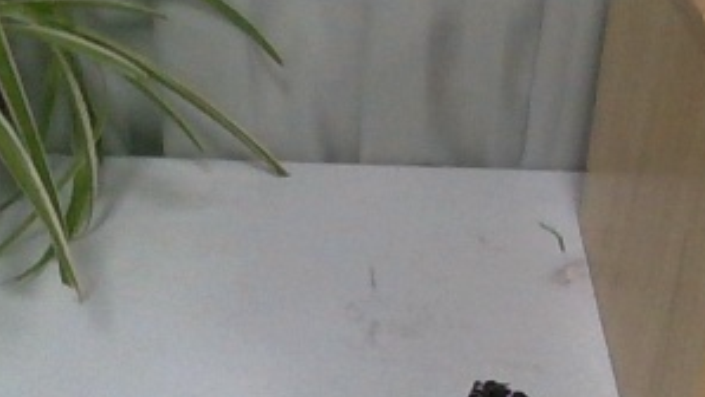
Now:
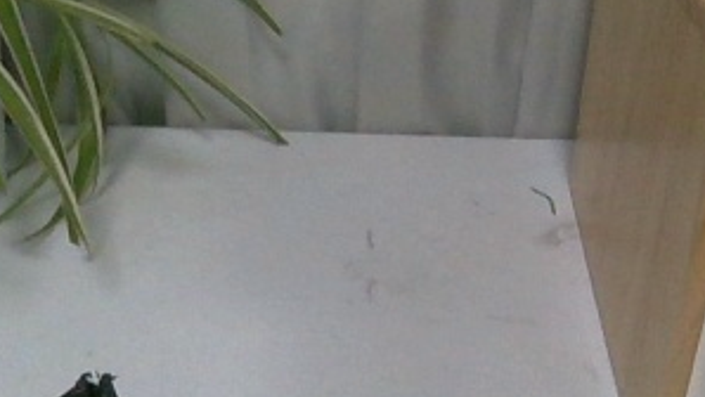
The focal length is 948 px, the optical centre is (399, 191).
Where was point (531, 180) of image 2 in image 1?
[539, 215]
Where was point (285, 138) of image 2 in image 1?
[285, 169]
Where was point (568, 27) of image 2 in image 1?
[577, 57]
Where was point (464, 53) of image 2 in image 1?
[470, 83]
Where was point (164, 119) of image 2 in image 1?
[161, 149]
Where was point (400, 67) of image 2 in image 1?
[404, 97]
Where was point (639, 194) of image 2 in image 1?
[654, 241]
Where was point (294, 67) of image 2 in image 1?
[295, 97]
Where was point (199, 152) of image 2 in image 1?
[197, 184]
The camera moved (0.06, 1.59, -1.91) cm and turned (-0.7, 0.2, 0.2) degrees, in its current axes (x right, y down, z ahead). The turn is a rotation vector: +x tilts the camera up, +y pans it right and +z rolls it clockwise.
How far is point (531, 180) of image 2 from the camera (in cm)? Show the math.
Same point in image 1: (539, 215)
Lens distortion: small
Without the rotation = (539, 215) rotated by (0.7, -0.2, -0.2) degrees = (536, 203)
Disparity in y = 203 - 180 = 23 px
Pixels from centre = 203 - 191 = 12 px
Depth = (focal length · move down - pixels from centre · move ahead) / disparity = (948 · 1.59 - 12 · (-1.91)) / 23 = (1507.32 - (-22.92)) / 23 = 1530.24 / 23 = 66.5 cm
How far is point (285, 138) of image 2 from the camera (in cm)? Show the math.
Same point in image 1: (285, 169)
Lens distortion: small
Without the rotation = (285, 169) rotated by (0.7, -0.2, -0.2) degrees = (282, 158)
Disparity in y = 158 - 138 = 20 px
Pixels from centre = 158 - 191 = -33 px
Depth = (focal length · move down - pixels from centre · move ahead) / disparity = (948 · 1.59 - (-33) · (-1.91)) / 20 = (1507.32 - 63.03) / 20 = 1444.29 / 20 = 72.2 cm
